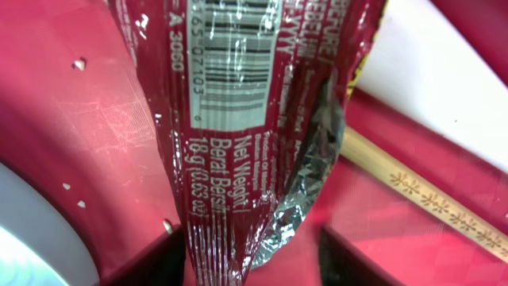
Find the gripper displacement, left-right and up-down in the camera view, that aligns it with the thin wooden stick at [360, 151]. Give it in cm. A rough figure will do. 3 right, 4 up
